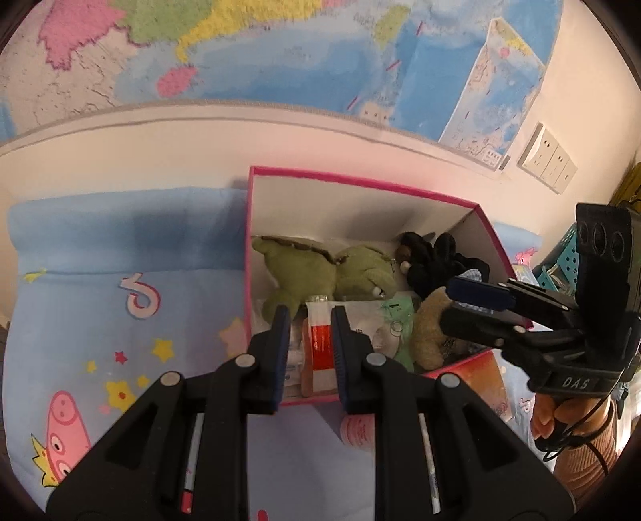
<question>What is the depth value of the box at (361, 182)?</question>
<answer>22.3 centimetres</answer>
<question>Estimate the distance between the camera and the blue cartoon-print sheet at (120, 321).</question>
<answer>18.1 centimetres</answer>
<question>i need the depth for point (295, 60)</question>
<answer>15.7 centimetres</answer>
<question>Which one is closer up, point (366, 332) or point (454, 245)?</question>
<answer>point (366, 332)</answer>
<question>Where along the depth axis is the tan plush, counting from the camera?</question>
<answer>20.3 centimetres</answer>
